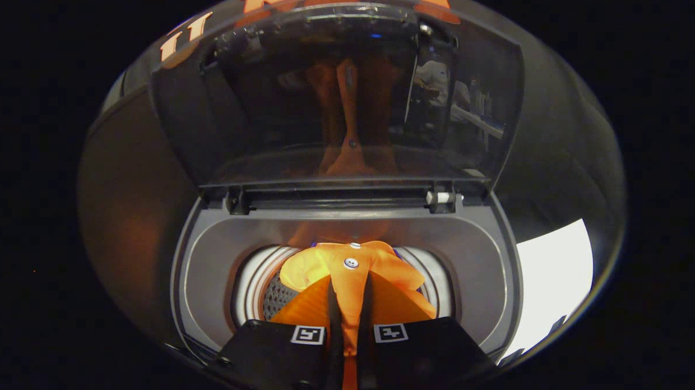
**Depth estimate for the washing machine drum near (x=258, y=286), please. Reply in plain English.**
204 millimeters from the camera.

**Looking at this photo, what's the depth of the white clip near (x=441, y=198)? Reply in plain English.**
Its depth is about 195 millimeters.

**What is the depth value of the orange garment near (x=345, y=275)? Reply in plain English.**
Close to 127 millimeters.

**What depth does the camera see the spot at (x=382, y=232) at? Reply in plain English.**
Depth: 209 millimeters.

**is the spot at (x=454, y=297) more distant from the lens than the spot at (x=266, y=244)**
no

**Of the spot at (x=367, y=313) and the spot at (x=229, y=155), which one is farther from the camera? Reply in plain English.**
The spot at (x=229, y=155).

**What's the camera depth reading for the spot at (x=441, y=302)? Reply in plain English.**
Somewhere near 175 millimeters.

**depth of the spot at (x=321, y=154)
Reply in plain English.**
The camera is 197 millimeters from the spot at (x=321, y=154).

